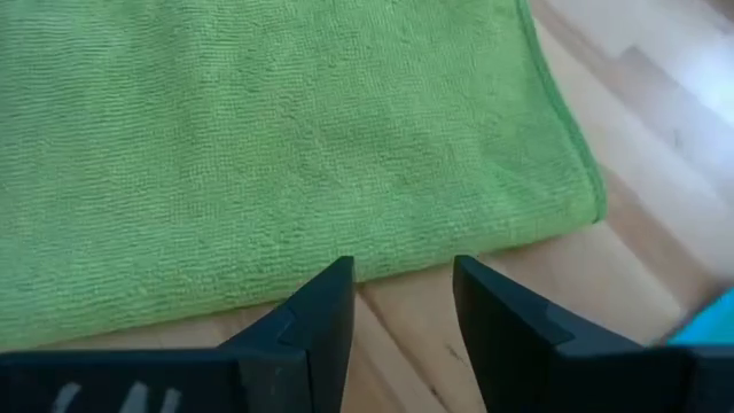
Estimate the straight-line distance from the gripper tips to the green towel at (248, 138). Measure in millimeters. 82
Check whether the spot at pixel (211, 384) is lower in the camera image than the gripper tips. yes
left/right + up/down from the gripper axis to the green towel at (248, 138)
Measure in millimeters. 59 left, then 30 up
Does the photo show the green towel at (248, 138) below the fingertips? no
